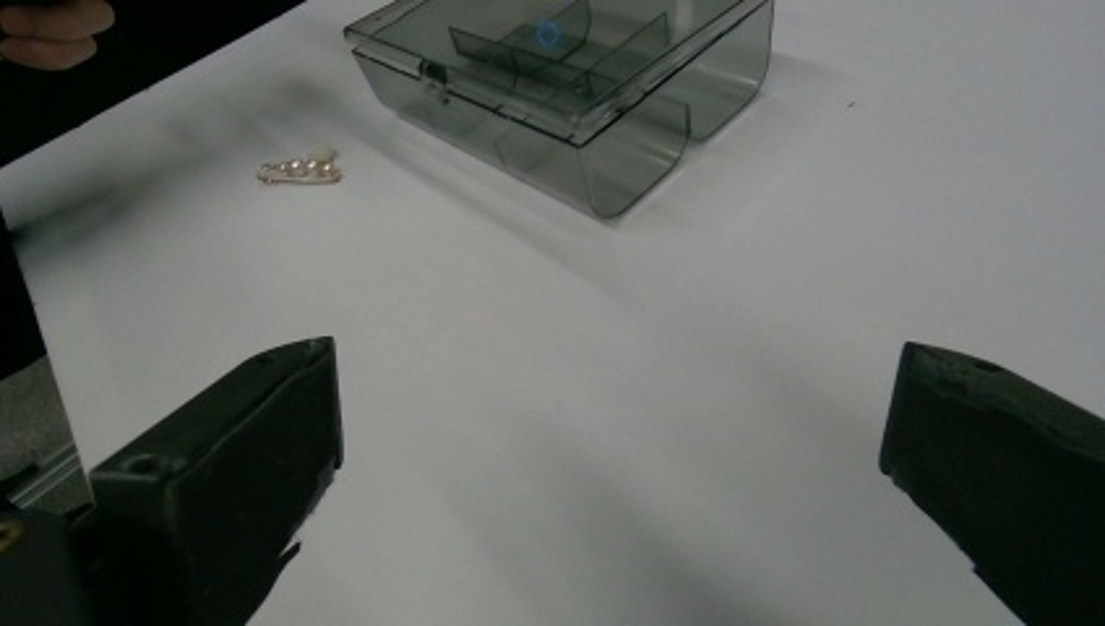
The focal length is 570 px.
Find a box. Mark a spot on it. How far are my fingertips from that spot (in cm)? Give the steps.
Where the fingertips would meet: pixel (596, 346), depth ≈ 11.2 cm
Box: pixel (465, 53), depth ≈ 32.9 cm
Ahead = object depth - fingertip depth = 32.9 - 11.2 = 21.7 cm
Right of the fingertips ≈ -5.9 cm
Down from the fingertips ≈ -15.7 cm
Distance = √(ahead² + right² + down²) = √(21.7² + (-5.9)² + (-15.7)²) = 27.4 cm
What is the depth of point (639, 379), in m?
0.20
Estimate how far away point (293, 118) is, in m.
0.38
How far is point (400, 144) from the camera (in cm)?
32.4
